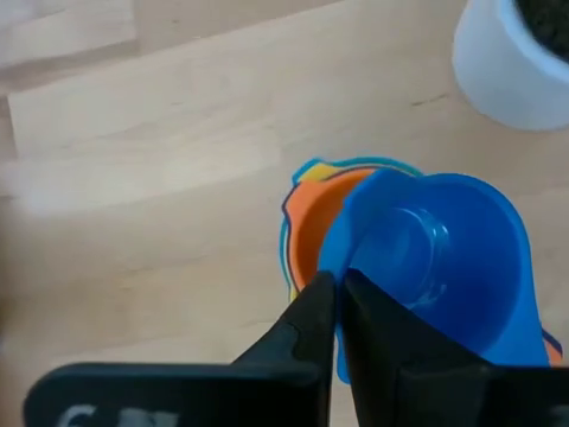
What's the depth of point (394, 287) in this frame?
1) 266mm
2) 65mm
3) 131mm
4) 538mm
3

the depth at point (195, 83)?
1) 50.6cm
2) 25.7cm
2

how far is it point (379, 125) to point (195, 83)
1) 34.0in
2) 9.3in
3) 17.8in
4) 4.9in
4

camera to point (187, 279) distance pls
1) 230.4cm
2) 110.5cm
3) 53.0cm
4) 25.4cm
4

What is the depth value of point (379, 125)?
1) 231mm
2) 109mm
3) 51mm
1

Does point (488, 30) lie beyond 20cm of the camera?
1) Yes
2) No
2

